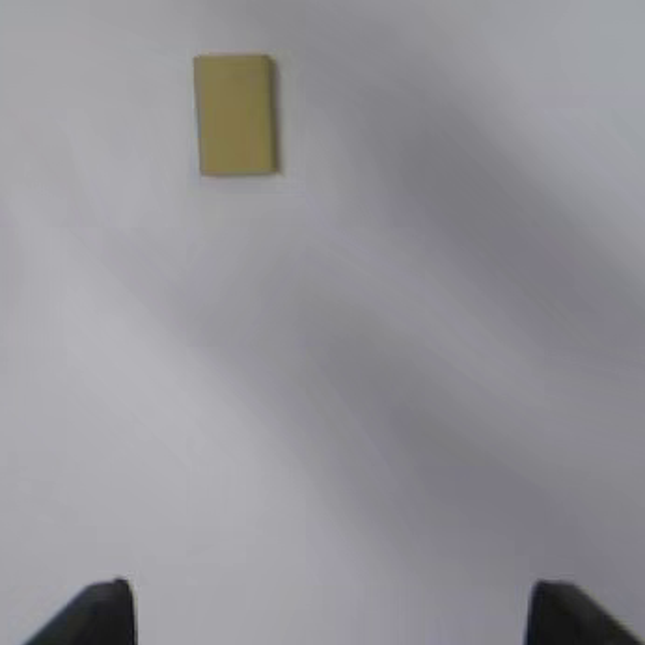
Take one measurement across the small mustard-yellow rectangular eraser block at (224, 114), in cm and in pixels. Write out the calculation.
Actual span ≈ 2.1 cm
Edges: (197, 116), (274, 113)
Span in the image = √((274 - 197)² + (116 - 113)²) = 77 px
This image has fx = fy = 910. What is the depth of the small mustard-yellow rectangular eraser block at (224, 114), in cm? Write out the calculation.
Distance = focal length · actual span / span in the image = 910 · 2.1 / 77 = 24.8 cm
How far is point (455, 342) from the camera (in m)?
0.272
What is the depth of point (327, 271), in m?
0.268
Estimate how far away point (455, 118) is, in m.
0.258
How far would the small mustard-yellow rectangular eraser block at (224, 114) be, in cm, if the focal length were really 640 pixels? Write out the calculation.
Distance = focal length · actual span / span in the image = 640 · 2.1 / 77 = 17.5 cm
